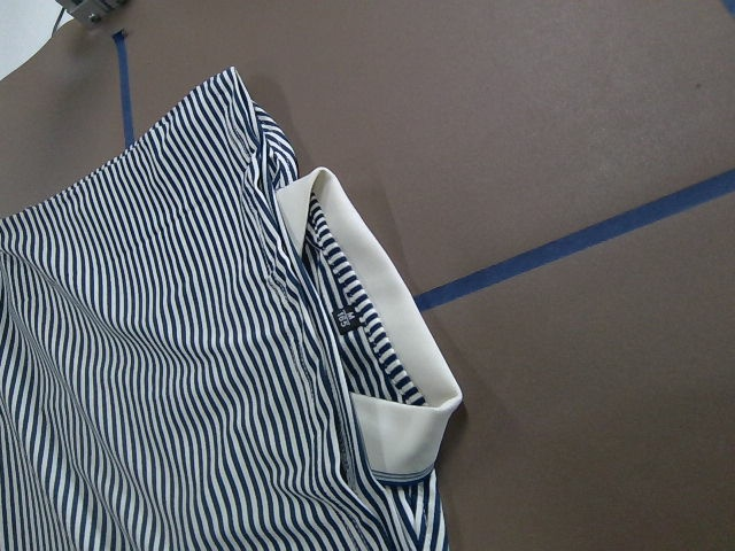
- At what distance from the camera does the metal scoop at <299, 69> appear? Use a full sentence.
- I can't tell, because I don't see any metal scoop.
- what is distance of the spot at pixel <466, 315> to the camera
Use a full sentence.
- From the lens, the spot at pixel <466, 315> is about 281 millimetres away.
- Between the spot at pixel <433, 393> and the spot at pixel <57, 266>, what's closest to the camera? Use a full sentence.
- Comparing the spot at pixel <433, 393> and the spot at pixel <57, 266>, the smaller distance from the camera belongs to the spot at pixel <433, 393>.
